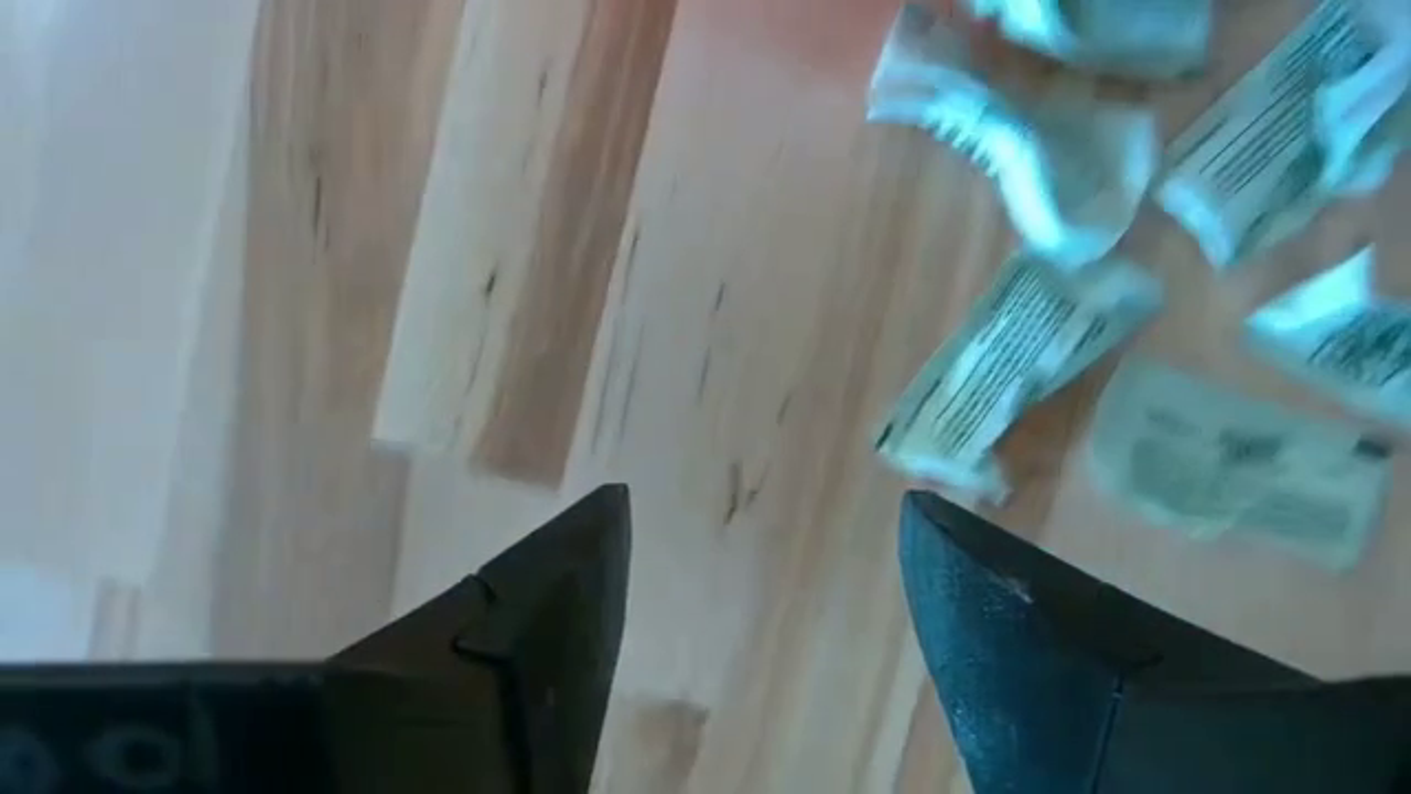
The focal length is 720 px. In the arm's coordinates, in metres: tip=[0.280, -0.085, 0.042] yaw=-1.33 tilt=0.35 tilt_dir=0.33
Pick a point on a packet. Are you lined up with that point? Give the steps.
Packet: at (1065, 146)
Spot straight below the gripper: (765, 491)
Error right in the image ≈ 0.061 m
Error up in the image ≈ 0.071 m
Image right, in the arm's axes = (cos(yaw), sin(yaw)) = (cos(-1.33), sin(-1.33)) = (0.238, -0.971)
Image up, in the arm's axes = (-sin(yaw), cos(yaw)) = (0.971, 0.238)
Move = error right × image right + error up × image up = 0.061 × (0.238, -0.971) + 0.071 × (0.971, 0.238) = (0.083, -0.042) m
Target = tip + move = (0.280, -0.085) + (0.083, -0.042) = (0.363, -0.127) m
Distance to move = √(0.083² + (-0.042)²) = 0.093 m
Lined up (within 0.02 m)? 0.093 ≥ 0.02, so no
